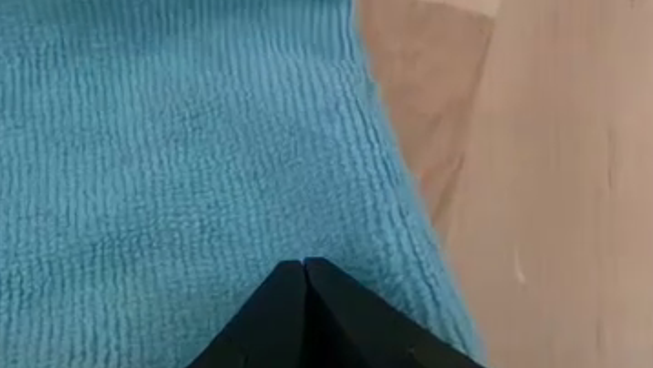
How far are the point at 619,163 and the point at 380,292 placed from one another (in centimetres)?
7.2

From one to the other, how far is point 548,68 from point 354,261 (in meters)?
0.081

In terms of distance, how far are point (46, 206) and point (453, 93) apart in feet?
0.331

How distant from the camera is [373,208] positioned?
0.405 ft

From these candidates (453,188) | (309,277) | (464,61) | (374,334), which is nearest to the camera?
(374,334)

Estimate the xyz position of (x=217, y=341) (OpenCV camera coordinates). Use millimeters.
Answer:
(-13, 19, 71)

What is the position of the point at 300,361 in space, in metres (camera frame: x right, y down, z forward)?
(-0.003, 0.021, 0.071)

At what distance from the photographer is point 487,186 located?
0.463 ft

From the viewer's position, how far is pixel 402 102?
0.495 feet

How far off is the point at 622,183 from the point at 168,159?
104 mm

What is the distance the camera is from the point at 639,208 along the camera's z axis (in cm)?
14.3

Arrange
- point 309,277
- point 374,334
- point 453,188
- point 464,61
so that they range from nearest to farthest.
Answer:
point 374,334
point 309,277
point 453,188
point 464,61

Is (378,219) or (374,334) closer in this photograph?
(374,334)

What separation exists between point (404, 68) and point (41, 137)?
0.299ft

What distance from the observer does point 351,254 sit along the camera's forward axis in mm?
120

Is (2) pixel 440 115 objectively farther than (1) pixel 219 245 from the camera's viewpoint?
Yes

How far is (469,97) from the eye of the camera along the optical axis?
15.4 cm

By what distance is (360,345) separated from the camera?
72 mm

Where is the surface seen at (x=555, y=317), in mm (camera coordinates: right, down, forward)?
(46, 27, 127)

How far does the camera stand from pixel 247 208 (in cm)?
12.4

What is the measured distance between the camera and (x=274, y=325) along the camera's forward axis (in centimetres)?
7.7

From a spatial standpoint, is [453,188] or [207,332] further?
[453,188]

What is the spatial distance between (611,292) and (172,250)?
0.091 m
